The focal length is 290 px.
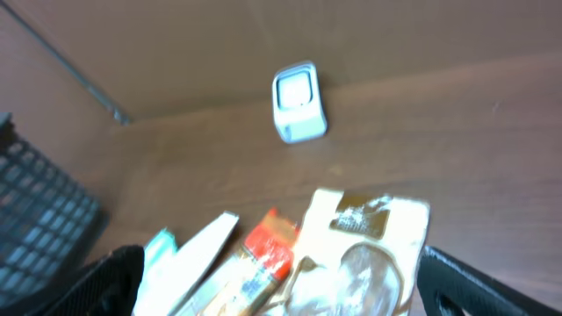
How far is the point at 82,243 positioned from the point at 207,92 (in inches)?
17.90

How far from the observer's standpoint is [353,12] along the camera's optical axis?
50.6cm

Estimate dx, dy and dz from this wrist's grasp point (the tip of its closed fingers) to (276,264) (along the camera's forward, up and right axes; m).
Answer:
(0.290, -0.111, -0.003)

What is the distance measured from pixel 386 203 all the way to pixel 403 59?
0.313 metres

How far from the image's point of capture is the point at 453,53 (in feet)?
1.675

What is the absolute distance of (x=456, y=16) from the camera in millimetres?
464

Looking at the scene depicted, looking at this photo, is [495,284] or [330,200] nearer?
[495,284]

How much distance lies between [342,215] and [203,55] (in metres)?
0.508

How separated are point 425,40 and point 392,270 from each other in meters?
0.407

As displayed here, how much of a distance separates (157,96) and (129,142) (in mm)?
168

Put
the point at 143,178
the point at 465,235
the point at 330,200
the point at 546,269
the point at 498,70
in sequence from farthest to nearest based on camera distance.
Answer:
the point at 143,178 > the point at 498,70 > the point at 330,200 > the point at 465,235 > the point at 546,269

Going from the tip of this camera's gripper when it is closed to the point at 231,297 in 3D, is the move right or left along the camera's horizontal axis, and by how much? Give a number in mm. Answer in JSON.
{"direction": "left", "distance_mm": 62}

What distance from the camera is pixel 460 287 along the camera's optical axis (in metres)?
0.072

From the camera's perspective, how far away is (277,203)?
483mm

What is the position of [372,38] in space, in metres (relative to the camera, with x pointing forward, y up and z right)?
(0.531, 0.222, 0.177)

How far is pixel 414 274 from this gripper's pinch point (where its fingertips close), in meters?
0.298

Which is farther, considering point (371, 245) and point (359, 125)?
point (359, 125)

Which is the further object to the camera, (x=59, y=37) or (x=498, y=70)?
(x=59, y=37)

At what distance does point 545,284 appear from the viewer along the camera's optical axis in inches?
10.96

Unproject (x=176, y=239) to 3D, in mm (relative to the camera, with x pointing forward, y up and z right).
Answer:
(524, -152, -189)

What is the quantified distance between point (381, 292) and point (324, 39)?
45.7cm

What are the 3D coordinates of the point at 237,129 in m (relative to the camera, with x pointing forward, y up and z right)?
(0.678, 0.065, -0.097)

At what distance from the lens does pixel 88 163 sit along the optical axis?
0.903 m

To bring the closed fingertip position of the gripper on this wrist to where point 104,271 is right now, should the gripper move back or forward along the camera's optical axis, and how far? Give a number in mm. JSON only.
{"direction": "back", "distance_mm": 19}

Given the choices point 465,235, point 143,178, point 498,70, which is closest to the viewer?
point 465,235

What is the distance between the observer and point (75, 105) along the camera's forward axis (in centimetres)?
97.0

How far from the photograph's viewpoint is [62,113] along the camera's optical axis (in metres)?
0.946
